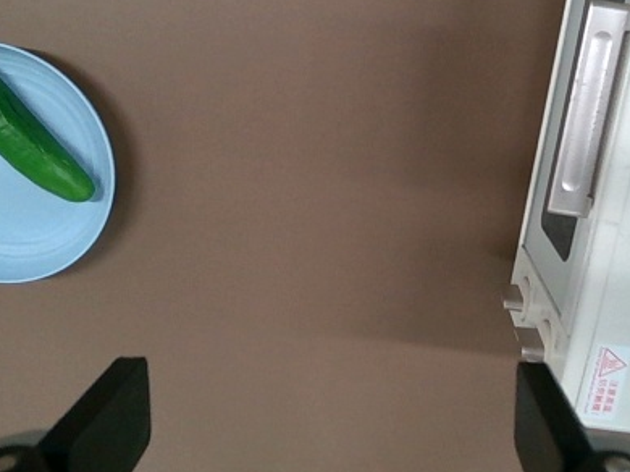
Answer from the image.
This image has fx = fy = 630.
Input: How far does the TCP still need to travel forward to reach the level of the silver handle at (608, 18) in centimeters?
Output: 22.6 cm
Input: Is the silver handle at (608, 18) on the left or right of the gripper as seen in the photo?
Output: right
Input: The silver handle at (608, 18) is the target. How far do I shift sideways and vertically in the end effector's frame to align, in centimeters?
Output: right: 14.1 cm, up: 10.2 cm
